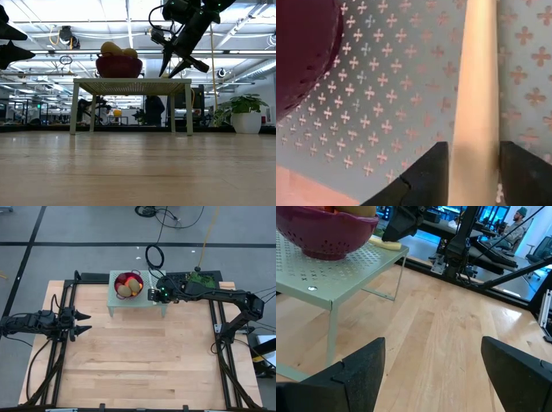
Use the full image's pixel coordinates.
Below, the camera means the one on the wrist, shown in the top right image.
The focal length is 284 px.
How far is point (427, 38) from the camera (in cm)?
13.8
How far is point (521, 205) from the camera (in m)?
0.082
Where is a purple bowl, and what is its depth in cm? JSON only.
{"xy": [286, 41], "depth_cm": 10.7}
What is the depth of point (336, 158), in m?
0.167
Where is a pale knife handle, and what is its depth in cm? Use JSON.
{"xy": [477, 76], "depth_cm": 10.9}
